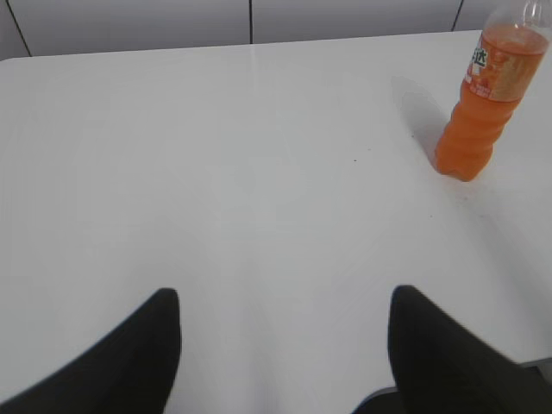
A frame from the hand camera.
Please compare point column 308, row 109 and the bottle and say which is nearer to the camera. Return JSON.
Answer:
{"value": "bottle"}
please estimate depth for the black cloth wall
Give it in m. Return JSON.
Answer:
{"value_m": null}
